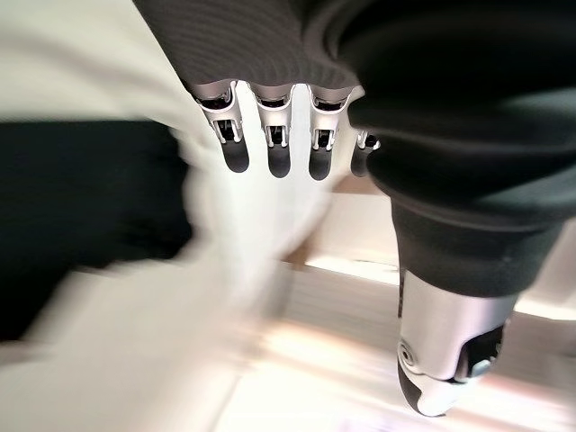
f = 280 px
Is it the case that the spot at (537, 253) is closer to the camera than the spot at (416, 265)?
yes
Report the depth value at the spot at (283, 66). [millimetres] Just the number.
73
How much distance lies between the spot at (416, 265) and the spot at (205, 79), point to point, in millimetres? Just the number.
84
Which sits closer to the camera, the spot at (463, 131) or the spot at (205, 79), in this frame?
spot at (463, 131)
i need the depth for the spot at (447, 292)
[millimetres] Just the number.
96
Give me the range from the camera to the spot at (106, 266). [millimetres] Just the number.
383
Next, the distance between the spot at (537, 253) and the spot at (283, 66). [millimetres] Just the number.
74
